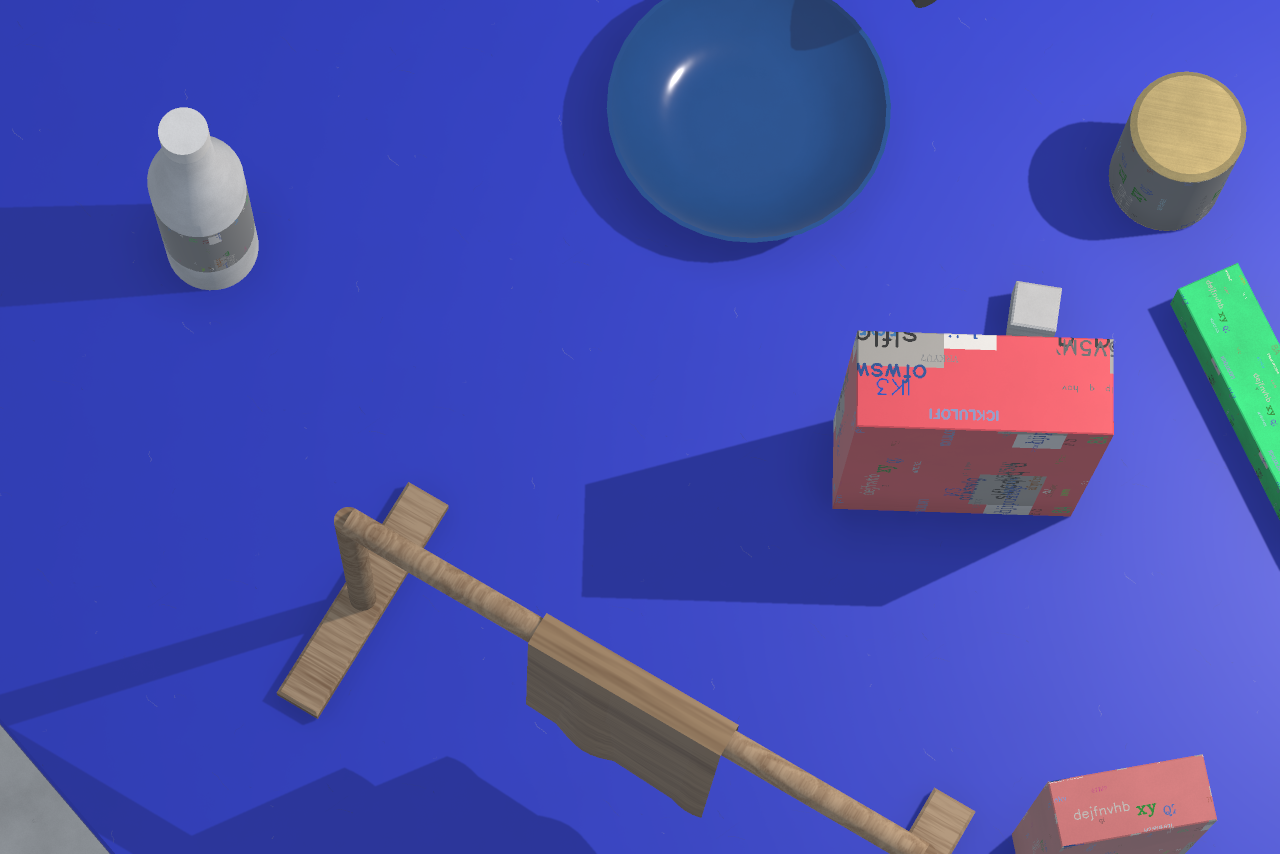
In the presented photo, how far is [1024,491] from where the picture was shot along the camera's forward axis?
102.41 inches

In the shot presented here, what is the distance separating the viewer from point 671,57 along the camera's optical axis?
2.724m

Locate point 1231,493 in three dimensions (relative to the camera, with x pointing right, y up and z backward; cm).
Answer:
(38.2, -4.3, -266.9)

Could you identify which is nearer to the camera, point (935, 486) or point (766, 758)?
point (766, 758)

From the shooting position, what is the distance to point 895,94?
2.733 m

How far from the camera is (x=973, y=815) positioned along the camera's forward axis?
8.533 ft

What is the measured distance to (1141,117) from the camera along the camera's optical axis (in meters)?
2.617

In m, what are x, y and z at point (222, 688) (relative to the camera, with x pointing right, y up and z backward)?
(-0.265, -0.166, -2.620)

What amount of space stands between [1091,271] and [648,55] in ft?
1.060

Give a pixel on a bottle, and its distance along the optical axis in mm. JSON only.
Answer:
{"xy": [201, 203], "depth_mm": 2537}

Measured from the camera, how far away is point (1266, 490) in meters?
2.665

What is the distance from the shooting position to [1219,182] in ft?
8.646

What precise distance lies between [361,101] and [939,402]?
19.22 inches

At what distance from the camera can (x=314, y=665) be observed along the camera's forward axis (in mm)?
2613

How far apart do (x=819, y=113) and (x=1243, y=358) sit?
32.2cm

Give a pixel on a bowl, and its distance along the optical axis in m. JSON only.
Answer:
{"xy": [748, 114], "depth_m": 2.723}

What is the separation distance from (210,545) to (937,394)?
496 mm

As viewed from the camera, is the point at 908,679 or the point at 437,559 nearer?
the point at 437,559

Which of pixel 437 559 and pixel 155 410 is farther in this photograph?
pixel 155 410
